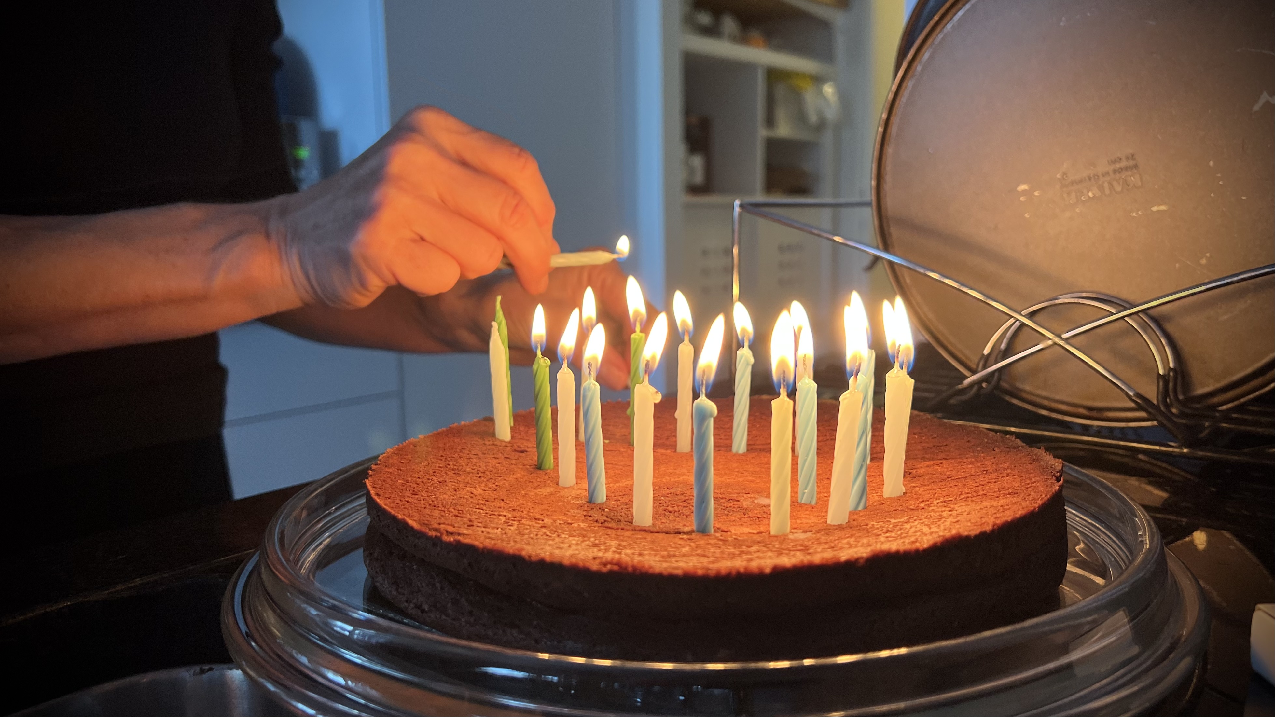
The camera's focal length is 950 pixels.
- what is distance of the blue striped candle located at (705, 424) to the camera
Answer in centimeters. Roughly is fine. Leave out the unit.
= 32
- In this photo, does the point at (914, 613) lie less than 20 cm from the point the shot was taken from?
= no
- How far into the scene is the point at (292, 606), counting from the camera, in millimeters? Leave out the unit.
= 319
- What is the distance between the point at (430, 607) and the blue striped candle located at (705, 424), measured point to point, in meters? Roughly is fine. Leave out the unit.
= 0.13
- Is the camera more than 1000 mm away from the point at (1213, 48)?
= no
